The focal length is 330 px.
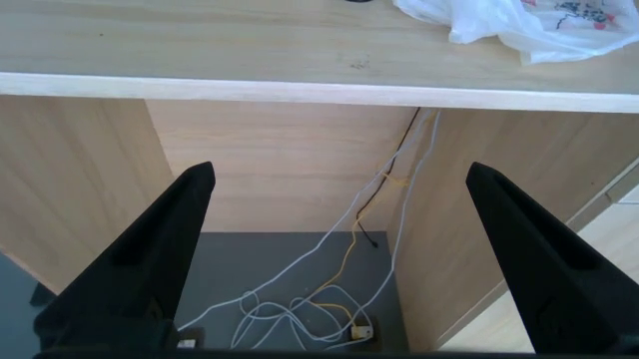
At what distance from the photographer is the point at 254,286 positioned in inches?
44.75

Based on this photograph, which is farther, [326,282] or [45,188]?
[326,282]

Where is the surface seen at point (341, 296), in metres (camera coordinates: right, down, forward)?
(0.079, 0.384, 1.131)

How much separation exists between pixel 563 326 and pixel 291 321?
108.6 centimetres

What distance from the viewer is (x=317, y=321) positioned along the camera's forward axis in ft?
3.538

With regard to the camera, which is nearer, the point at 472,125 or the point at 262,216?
the point at 472,125

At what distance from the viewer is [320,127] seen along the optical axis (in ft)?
3.002

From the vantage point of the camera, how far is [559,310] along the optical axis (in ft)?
0.269

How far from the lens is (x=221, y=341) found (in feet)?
3.369

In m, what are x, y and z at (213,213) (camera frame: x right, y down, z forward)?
(-0.376, 0.106, 1.181)

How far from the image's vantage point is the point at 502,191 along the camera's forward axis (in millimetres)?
111

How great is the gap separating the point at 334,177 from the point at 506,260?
3.136 feet

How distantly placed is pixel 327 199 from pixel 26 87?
951mm

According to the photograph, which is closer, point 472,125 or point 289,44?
point 289,44

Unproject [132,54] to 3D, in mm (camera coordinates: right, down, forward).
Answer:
(-145, -102, 258)

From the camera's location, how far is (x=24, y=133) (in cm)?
47.2

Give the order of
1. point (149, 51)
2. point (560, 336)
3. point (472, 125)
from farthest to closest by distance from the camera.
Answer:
point (472, 125) > point (149, 51) > point (560, 336)

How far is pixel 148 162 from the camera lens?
0.852 meters

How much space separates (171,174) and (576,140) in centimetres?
97.5

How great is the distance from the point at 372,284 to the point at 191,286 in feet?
2.052

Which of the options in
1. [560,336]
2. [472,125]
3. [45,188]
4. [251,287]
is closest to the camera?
[560,336]

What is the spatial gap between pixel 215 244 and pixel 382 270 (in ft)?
2.040

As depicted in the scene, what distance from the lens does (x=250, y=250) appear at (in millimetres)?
1221
